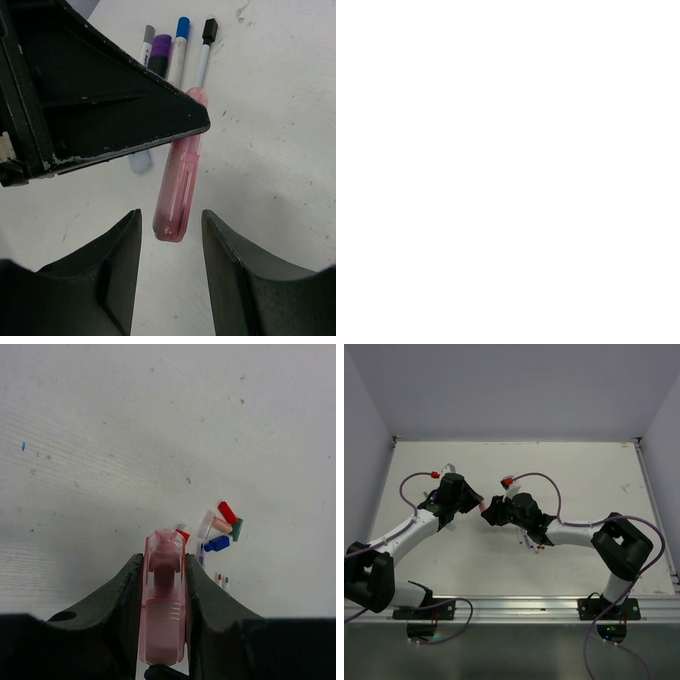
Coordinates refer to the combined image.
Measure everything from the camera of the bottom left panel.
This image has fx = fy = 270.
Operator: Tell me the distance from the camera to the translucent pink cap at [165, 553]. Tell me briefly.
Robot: About 13.8 centimetres.
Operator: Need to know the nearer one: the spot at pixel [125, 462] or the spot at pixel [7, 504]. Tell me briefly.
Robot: The spot at pixel [7, 504].
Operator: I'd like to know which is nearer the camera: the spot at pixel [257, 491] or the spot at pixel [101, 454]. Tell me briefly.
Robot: The spot at pixel [101, 454], by the look of it.
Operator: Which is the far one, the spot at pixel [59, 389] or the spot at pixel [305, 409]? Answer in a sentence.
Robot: The spot at pixel [305, 409] sits farther back.
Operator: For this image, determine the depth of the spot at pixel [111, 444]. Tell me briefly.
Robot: About 24.6 centimetres.
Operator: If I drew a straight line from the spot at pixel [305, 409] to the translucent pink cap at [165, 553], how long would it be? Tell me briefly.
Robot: 39.1 centimetres or so.
